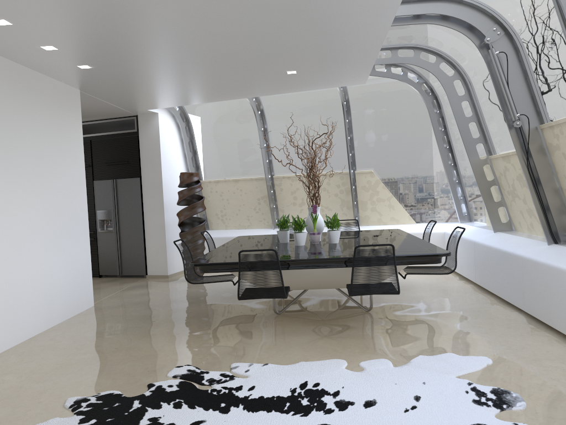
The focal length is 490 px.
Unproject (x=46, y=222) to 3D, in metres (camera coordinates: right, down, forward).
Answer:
(-2.70, 0.12, 5.58)

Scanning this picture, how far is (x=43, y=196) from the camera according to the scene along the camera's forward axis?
18.2 ft

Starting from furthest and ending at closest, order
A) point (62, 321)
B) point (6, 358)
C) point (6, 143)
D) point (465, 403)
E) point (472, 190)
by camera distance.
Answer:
point (472, 190) → point (62, 321) → point (6, 143) → point (6, 358) → point (465, 403)

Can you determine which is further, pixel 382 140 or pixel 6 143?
pixel 382 140

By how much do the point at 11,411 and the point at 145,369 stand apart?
3.29 feet

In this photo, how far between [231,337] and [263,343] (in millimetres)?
413

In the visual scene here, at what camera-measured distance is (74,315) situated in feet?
20.1

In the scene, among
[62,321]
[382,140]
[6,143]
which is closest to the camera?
[6,143]

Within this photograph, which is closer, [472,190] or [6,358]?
[6,358]

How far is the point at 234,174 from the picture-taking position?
9480 mm

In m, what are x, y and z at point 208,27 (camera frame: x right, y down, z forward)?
(-0.67, -1.66, 4.41)

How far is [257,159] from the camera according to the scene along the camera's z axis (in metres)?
9.24

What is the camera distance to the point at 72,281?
240 inches

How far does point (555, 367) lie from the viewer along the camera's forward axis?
11.8 feet

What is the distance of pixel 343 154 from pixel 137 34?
4926mm

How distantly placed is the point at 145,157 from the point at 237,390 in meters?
6.05

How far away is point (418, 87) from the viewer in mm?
7686

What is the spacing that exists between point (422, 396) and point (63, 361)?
3.08 meters

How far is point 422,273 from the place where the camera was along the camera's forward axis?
522 centimetres

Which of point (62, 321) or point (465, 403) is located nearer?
point (465, 403)

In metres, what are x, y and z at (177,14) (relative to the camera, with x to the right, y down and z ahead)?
(-0.87, -1.63, 4.04)

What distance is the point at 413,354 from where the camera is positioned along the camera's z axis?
404 centimetres

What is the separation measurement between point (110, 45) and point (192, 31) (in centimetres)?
88
